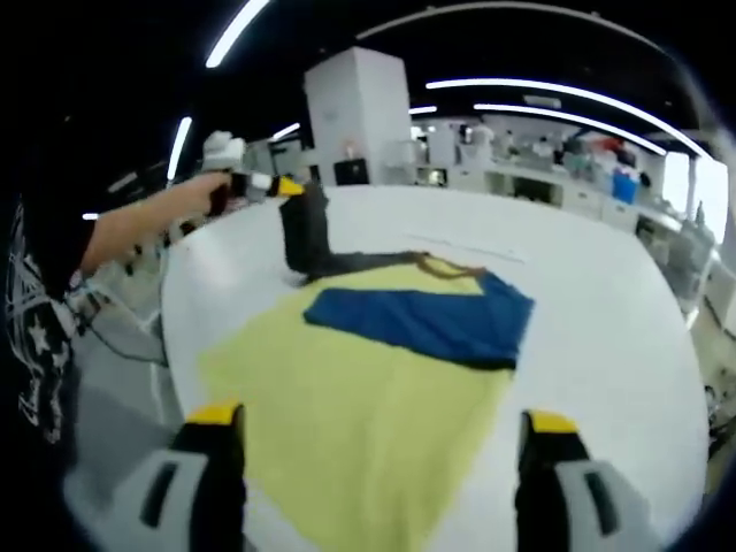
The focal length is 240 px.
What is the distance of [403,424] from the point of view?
0.197 m

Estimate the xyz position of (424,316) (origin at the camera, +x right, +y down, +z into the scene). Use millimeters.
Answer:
(63, 26, 312)

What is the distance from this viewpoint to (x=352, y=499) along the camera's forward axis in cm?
14.2

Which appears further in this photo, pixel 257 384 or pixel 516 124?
pixel 516 124

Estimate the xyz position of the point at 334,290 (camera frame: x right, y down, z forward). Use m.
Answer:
(-0.071, -0.011, 0.396)

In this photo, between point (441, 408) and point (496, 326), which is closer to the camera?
point (441, 408)

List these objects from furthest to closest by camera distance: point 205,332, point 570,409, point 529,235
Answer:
point 529,235 > point 205,332 > point 570,409

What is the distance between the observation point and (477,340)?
26.1 cm

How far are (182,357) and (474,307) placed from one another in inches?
18.28

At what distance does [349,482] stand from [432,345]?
17.3 centimetres

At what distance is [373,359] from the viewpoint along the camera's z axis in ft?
0.881

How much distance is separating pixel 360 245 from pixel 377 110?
2.797 metres

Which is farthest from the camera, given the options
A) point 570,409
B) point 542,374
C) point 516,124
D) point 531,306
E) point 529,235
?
point 516,124

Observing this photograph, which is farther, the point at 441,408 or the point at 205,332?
the point at 205,332

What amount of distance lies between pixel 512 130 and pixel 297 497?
6.926 metres

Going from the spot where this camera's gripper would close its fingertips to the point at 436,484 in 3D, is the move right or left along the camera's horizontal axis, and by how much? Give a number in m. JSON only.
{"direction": "right", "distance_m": 0.036}

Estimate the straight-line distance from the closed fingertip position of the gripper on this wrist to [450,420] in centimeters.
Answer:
10.3

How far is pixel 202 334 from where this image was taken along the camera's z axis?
34.3cm

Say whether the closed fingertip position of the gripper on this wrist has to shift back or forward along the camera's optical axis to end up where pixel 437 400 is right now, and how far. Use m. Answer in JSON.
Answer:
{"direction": "forward", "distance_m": 0.085}

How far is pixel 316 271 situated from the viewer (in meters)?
0.435

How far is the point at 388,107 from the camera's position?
7.920 feet

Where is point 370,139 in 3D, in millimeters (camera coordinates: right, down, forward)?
(-72, -1852, 2414)

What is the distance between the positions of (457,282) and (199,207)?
0.426m

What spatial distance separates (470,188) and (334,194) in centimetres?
158.4

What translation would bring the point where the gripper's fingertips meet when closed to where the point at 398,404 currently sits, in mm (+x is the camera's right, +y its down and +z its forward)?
(9, 48, 89)

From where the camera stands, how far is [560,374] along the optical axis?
0.667 ft

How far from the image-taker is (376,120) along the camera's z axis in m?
2.368
